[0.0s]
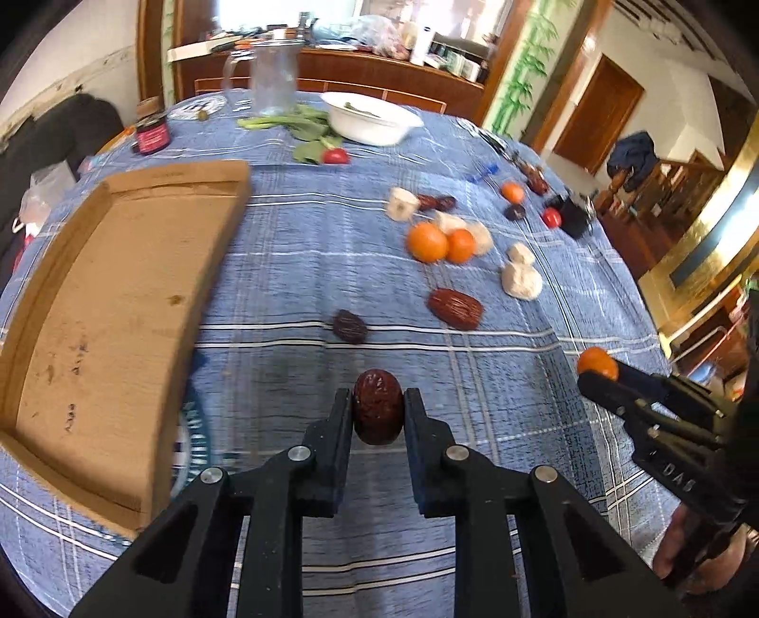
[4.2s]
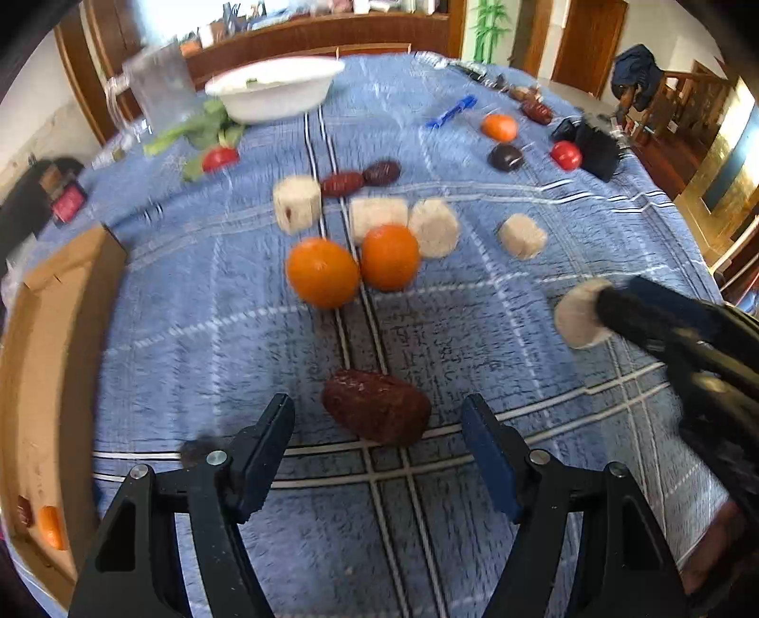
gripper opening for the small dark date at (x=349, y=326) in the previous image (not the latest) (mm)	26
